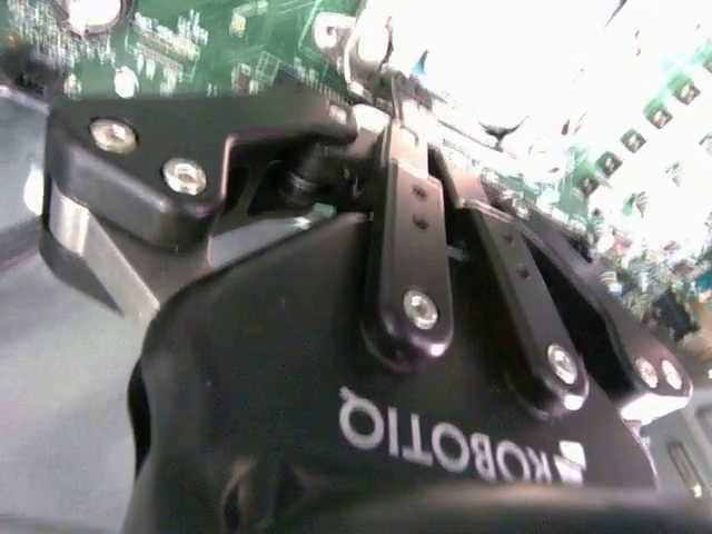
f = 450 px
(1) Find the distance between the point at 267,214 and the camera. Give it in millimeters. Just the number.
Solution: 108
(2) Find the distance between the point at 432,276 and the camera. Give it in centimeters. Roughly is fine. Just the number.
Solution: 7
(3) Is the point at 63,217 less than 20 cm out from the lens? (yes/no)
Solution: yes
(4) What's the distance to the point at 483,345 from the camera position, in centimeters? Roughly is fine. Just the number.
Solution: 7
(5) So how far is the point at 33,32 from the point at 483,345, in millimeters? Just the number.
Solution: 161
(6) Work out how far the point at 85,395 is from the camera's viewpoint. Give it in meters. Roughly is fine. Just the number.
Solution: 0.10
